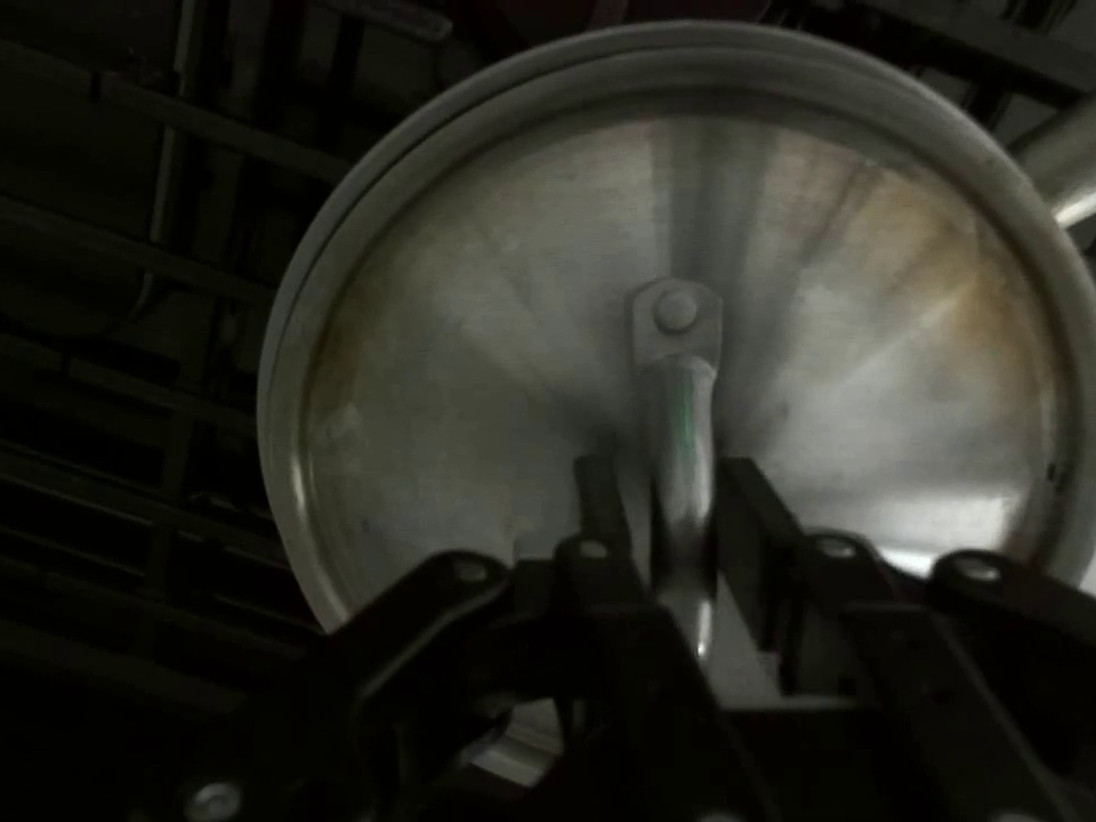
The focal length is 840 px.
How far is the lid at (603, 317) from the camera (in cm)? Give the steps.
True span ~ 17.4 cm
Edges: (267, 341), (1089, 283)
Span in pixels = sqrt((1089 - 267)**2 + (341 - 283)**2) = 824 px
Distance = focal length * true span / span in pixels = 840 * 17.4 / 824 = 17.7 cm
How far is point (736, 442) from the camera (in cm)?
17.9
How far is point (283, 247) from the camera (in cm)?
30.7
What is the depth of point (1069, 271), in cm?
17.0
